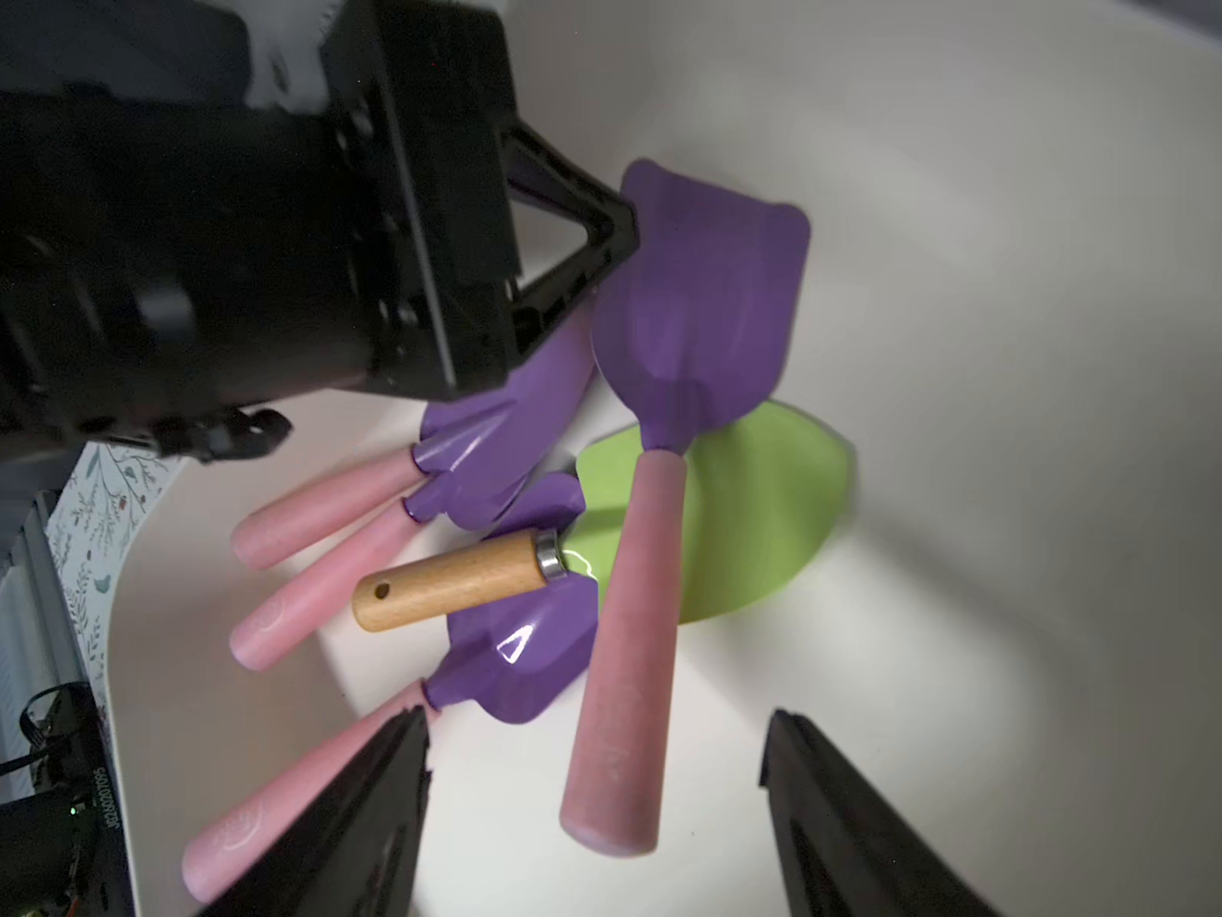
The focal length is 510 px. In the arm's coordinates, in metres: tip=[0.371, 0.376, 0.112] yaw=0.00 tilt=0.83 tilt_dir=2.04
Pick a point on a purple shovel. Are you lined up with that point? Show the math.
Purple shovel: at (634, 618)
Where the gripper would land if lowered straight down: (672, 705)
Error right in the image ≈ -0.010 m
Error up in the image ≈ 0.019 m
Image right, in the arm's axes = (cos(yaw), sin(yaw)) = (cos(0.00), sin(0.00)) = (1.000, 0.000)
Image up, in the arm's axes = (-sin(yaw), cos(yaw)) = (0.000, 1.000)
Move = error right * image right + error up * image up = -0.010 * (1.000, 0.000) + 0.019 * (0.000, 1.000) = (-0.010, 0.019) m
New position = tip + move = (0.371, 0.376) + (-0.010, 0.019) = (0.361, 0.395) m
Distance to move = sqrt((-0.010)^2 + 0.019^2) = 0.021 m
Lined up (within 0.02 m)? 0.021 >= 0.02, so no
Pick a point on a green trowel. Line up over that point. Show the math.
Green trowel: at (756, 508)
Where the gripper would land if lowered straight down: (672, 705)
Error right in the image ≈ 0.016 m
Error up in the image ≈ 0.050 m
Image right, in the arm's axes = (cos(yaw), sin(yaw)) = (cos(0.00), sin(0.00)) = (1.000, 0.000)
Image up, in the arm's axes = (-sin(yaw), cos(yaw)) = (0.000, 1.000)
Move = error right * image right + error up * image up = 0.016 * (1.000, 0.000) + 0.050 * (0.000, 1.000) = (0.016, 0.050) m
New position = tip + move = (0.371, 0.376) + (0.016, 0.050) = (0.387, 0.426) m
Distance to move = sqrt(0.016^2 + 0.050^2) = 0.052 m
Lined up to begin with (within 0.02 m)? 0.052 >= 0.02, so no
